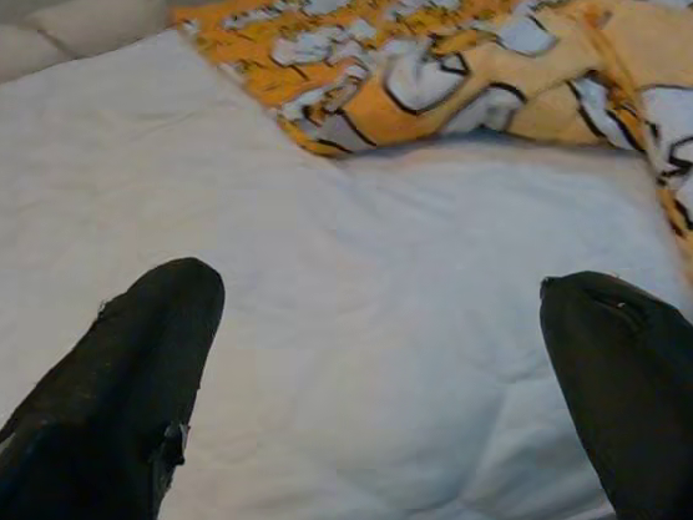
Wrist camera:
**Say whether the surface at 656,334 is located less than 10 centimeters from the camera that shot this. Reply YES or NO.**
YES

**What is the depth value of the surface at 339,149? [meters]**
0.567 meters.

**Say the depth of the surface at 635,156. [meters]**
Depth: 0.466 meters.

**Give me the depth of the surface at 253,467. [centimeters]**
That's 32.4 centimeters.

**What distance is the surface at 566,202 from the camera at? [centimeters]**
Close to 44.5 centimeters.

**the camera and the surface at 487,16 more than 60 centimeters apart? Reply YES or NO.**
YES

